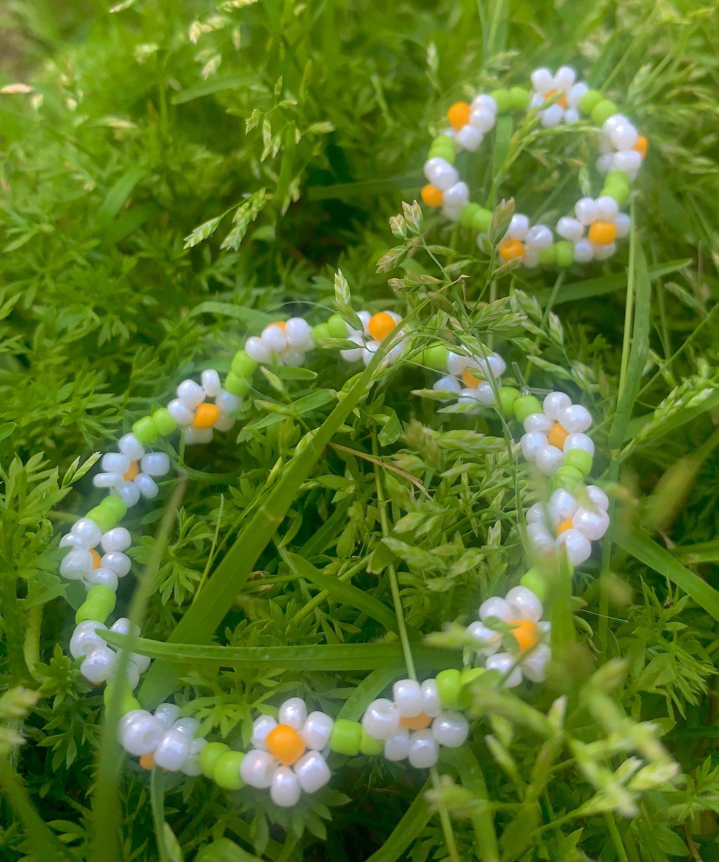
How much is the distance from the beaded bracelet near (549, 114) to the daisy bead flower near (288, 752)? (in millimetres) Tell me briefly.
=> Roughly 98 mm in a straight line.
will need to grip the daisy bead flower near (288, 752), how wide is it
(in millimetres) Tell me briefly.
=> Close to 9 mm.
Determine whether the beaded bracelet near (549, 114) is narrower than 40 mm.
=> Yes.
